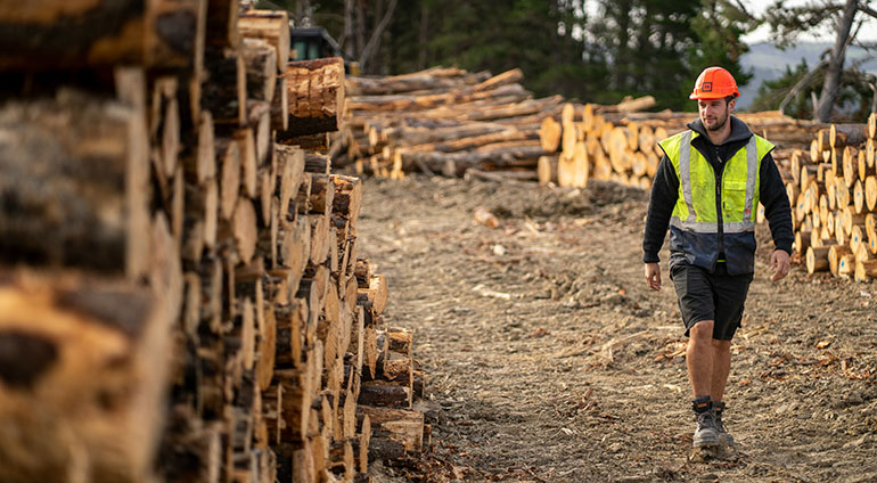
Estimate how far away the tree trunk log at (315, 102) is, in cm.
669.9
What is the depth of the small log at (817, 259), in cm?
1593.0
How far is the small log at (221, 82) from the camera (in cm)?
439.8
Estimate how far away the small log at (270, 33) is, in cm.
519.5
